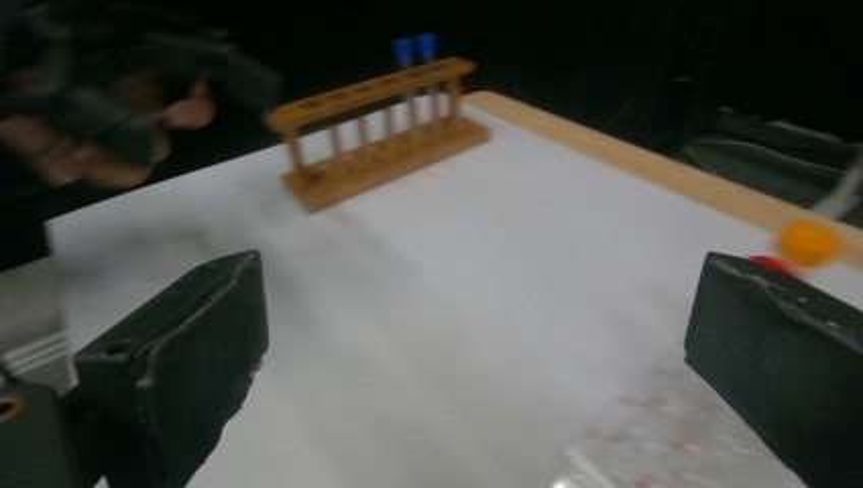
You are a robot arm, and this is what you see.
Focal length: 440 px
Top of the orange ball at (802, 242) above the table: 12.1 centimeters.
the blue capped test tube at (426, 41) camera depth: 46.8 centimeters.
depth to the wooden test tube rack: 44.6 centimeters.
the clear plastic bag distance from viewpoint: 17.8 centimeters.
